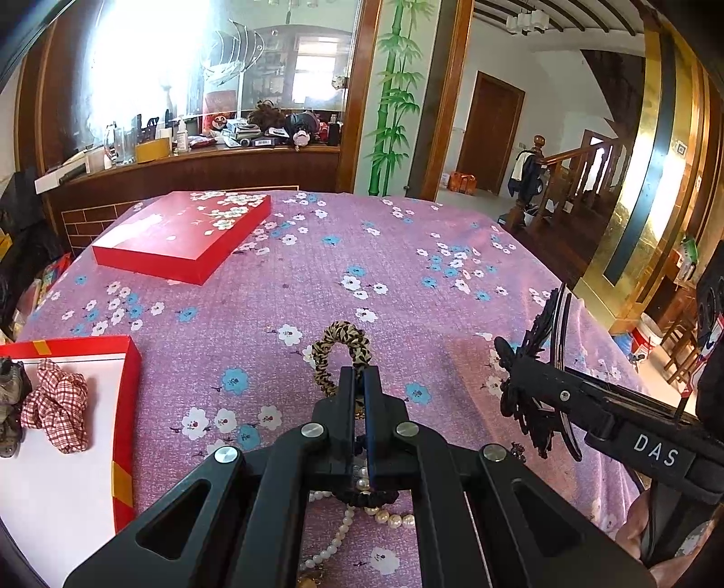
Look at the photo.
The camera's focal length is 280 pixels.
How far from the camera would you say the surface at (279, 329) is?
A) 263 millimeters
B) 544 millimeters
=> A
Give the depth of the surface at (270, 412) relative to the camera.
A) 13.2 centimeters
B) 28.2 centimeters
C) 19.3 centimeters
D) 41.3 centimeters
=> C
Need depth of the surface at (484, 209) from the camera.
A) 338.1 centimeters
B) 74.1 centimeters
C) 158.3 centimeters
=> A
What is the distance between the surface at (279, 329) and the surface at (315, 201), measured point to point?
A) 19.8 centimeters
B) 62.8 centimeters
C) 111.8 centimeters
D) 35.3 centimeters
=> D
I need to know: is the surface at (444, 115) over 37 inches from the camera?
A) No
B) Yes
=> A
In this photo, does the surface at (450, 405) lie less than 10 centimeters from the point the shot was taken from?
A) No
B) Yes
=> A
